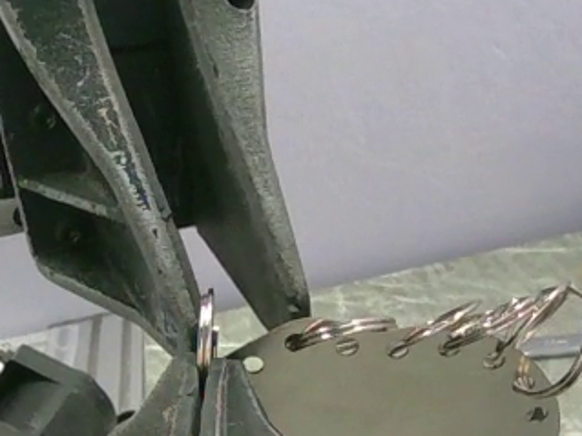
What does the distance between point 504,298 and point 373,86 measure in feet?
0.684

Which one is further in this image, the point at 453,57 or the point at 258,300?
the point at 453,57

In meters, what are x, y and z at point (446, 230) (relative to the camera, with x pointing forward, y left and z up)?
(0.752, -0.143, -0.013)

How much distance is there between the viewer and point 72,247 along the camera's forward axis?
7.72 inches

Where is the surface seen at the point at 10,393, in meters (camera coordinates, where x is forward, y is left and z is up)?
(0.405, 0.149, -0.093)

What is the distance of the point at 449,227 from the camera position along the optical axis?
752 millimetres

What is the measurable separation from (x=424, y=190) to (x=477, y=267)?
84mm

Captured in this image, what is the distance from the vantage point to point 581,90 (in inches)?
28.26

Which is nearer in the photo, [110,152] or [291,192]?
[110,152]

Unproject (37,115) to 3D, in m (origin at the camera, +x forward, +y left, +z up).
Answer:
(0.187, 0.061, 0.024)

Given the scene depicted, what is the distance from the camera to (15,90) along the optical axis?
0.609 feet

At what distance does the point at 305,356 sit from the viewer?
145mm

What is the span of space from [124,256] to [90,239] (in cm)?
2.1

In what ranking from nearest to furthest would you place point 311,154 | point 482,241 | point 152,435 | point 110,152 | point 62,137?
point 152,435, point 110,152, point 62,137, point 311,154, point 482,241

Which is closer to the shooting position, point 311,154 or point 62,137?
point 62,137

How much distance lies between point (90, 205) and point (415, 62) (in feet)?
1.770

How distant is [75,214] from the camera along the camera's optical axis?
0.646 feet

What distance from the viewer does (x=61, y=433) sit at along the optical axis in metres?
0.399

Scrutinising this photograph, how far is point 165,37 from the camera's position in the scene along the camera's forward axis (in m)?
0.193

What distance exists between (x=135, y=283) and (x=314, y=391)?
5.2 centimetres

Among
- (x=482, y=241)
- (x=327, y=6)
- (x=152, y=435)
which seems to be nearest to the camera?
(x=152, y=435)

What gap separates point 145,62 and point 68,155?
0.029 m

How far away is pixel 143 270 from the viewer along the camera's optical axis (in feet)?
0.538
